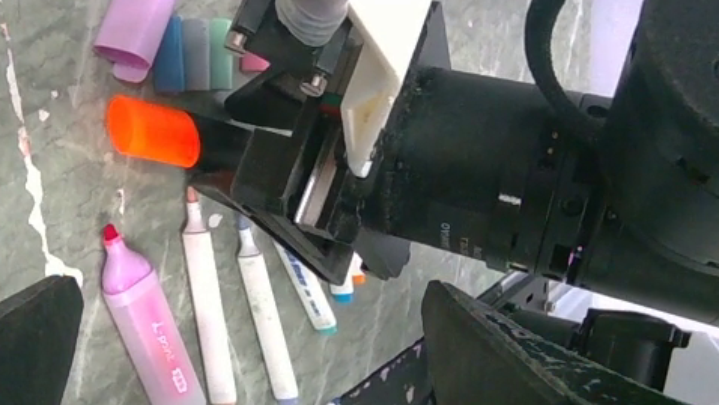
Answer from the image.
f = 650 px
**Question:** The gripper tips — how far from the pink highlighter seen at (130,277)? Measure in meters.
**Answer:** Roughly 0.121 meters.

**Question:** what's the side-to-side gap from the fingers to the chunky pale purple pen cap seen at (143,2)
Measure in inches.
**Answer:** 1.8 inches left.

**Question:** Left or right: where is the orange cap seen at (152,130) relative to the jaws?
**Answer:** Left.

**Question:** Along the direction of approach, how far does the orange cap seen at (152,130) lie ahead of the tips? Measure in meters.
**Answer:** Roughly 0.099 meters.

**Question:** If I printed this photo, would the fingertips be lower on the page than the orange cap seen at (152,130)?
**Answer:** Yes.

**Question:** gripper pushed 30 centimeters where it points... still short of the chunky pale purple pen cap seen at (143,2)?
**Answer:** No.

